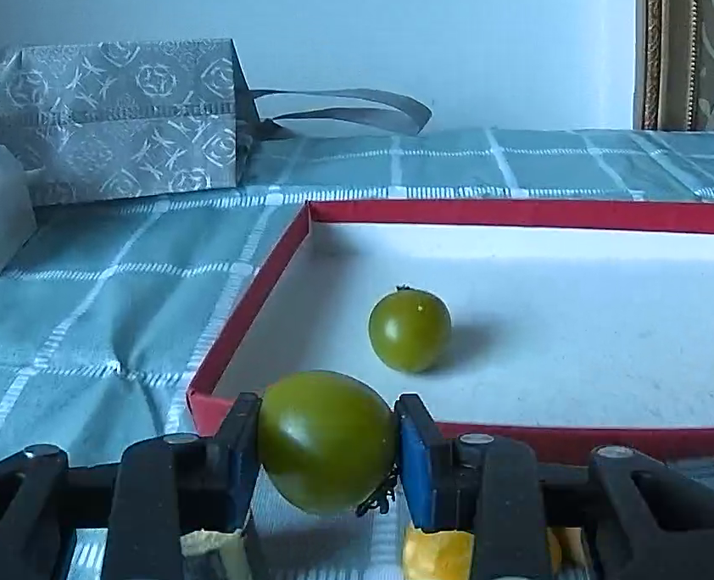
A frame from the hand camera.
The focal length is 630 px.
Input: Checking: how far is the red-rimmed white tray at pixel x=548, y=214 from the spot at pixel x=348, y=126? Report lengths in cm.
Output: 28.4 centimeters
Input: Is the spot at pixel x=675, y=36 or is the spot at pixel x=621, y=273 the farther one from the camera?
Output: the spot at pixel x=675, y=36
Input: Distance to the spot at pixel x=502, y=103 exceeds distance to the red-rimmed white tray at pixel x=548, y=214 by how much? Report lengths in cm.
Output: 38.0 centimeters
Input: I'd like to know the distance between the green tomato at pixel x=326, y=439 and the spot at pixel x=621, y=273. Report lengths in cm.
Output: 26.1 centimeters
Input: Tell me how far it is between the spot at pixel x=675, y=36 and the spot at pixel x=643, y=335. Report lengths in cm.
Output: 48.5 centimeters
